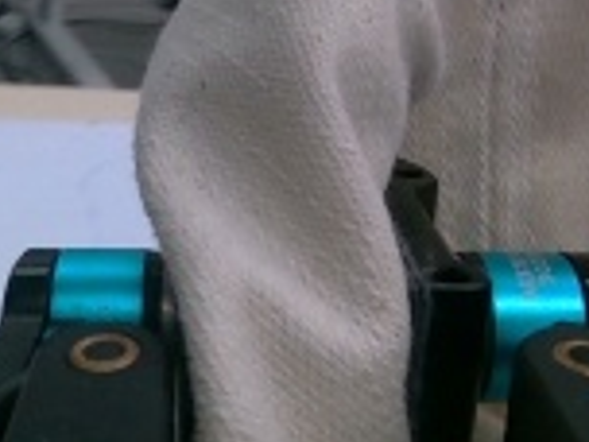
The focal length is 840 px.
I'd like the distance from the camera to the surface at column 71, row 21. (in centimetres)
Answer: The depth is 210.9 centimetres.
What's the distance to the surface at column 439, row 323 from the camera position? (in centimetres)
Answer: Its depth is about 8.4 centimetres.
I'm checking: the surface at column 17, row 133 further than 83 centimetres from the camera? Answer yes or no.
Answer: No.
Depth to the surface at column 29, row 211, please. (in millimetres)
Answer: Its depth is about 356 millimetres.
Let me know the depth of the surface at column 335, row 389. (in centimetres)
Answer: 7.5 centimetres, roughly.
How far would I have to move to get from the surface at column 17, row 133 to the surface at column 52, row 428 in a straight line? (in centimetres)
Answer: Looks like 36.7 centimetres.
